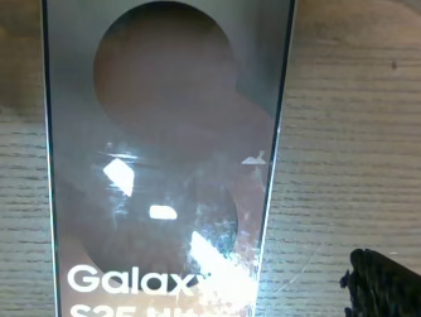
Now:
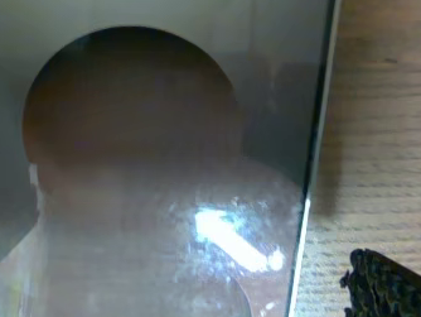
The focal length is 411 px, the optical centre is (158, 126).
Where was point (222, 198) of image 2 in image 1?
[221, 125]
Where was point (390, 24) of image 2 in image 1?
[335, 14]
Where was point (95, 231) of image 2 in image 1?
[133, 144]
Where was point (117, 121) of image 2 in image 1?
[155, 65]
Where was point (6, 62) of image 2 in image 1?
[90, 20]
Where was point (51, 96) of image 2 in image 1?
[115, 44]
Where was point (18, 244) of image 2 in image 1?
[79, 150]
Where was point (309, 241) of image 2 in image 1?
[282, 170]
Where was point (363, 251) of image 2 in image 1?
on the gripper
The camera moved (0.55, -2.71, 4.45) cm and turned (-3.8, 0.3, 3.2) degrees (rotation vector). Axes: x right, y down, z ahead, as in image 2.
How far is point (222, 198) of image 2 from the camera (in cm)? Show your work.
Same point in image 1: (221, 125)
Lens distortion: small
With the camera's turn undone = (221, 125) rotated by (3.8, -0.3, -3.2) degrees = (218, 94)
Disparity in y = 94 − 198 = -104 px
Pixels from centre = 94 − 126 = -32 px
Depth = (focal length × move down − pixels from centre × move ahead) ÷ disparity = (411 × (-2.71) − (-32) × 4.45) ÷ (-104) = (-1113.81 − (-142.4)) ÷ (-104) = -971.41 ÷ (-104) = 9.3 cm
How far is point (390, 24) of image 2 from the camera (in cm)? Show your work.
Same point in image 1: (335, 14)
Lens distortion: small
With the camera's turn undone = (335, 14) rotated by (3.8, -0.3, -3.2) degrees = (329, -26)
Disparity in x = 329 − 390 = -61 px
Pixels from centre = 329 − 158 = 171 px
Depth = (focal length × move right − pixels from centre × move ahead) ÷ disparity = (411 × 0.55 − 171 × 4.45) ÷ (-61) = (226.05 − 760.95) ÷ (-61) = -534.9 ÷ (-61) = 8.8 cm
